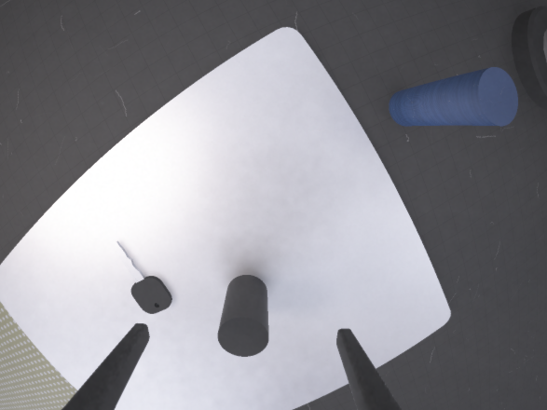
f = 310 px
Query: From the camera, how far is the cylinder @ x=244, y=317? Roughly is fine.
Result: 149 millimetres
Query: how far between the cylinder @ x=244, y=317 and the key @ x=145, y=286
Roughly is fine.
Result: 86 millimetres
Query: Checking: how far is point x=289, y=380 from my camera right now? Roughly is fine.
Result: 222 millimetres
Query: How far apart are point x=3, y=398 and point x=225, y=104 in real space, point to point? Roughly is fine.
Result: 2757 millimetres
